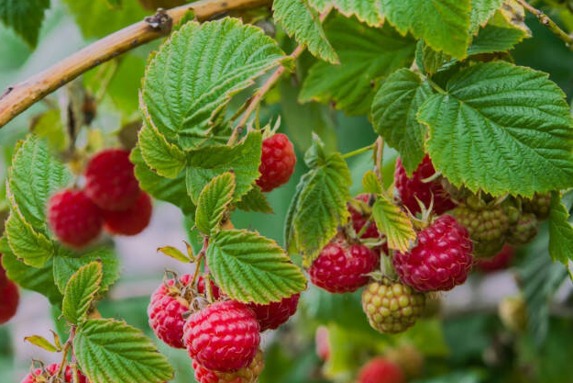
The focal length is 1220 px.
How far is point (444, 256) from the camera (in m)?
0.306
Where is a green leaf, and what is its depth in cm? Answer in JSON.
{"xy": [204, 76], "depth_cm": 29.5}
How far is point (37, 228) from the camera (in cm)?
30.2
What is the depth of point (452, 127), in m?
0.305
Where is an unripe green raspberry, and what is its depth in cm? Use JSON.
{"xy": [392, 306], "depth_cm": 31.7}
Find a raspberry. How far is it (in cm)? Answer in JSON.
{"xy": [436, 257], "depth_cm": 30.6}
